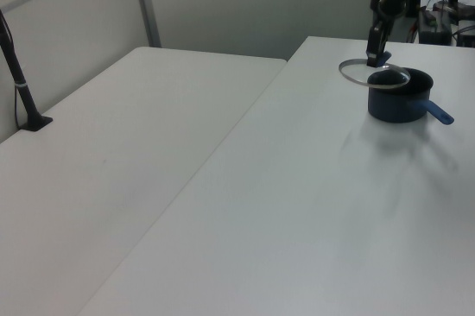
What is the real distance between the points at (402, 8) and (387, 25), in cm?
4.8
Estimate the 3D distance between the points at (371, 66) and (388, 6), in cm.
14.4
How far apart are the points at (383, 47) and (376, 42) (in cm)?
10.3
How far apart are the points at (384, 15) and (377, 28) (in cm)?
2.9
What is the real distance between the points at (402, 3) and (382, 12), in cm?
4.7
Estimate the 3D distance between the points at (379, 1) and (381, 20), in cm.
4.1
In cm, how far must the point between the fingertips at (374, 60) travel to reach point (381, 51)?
3.2
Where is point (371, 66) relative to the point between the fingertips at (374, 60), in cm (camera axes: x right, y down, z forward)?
-1.1, 1.8, -2.6
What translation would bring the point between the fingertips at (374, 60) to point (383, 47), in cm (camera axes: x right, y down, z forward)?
2.1, -3.1, 0.3
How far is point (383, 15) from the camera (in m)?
1.143
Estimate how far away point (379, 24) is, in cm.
115.3
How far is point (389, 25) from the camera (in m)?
1.169
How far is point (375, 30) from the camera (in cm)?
113.9
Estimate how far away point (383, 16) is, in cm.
114.4
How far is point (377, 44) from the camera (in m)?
1.157
